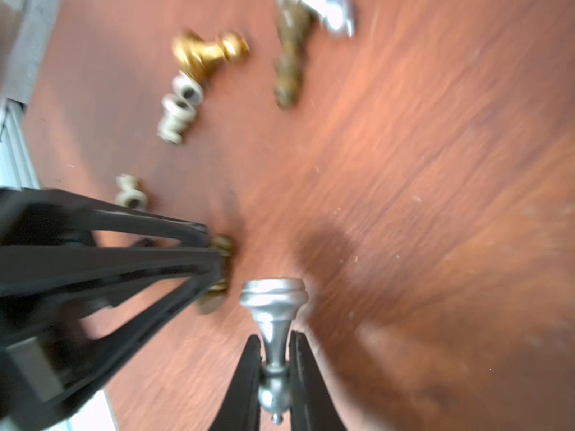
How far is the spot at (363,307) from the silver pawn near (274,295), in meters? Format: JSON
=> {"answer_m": 0.041}
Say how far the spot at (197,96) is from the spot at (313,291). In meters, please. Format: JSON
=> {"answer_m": 0.132}
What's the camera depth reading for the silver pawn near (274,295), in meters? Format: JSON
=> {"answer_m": 0.083}
